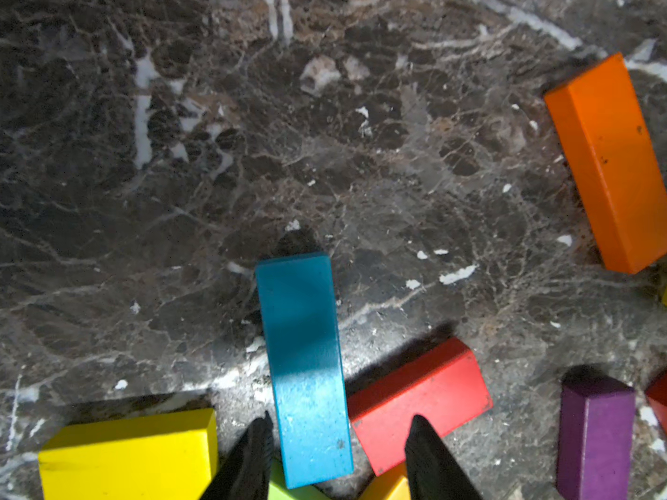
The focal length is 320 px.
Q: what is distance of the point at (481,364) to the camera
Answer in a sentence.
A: Looking through the camera, the point at (481,364) is about 15.6 cm away.
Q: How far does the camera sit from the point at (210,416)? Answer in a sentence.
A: As far as I can tell, the point at (210,416) is 13.2 cm from the camera.
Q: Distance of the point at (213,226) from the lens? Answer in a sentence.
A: As far as I can tell, the point at (213,226) is 13.0 cm from the camera.
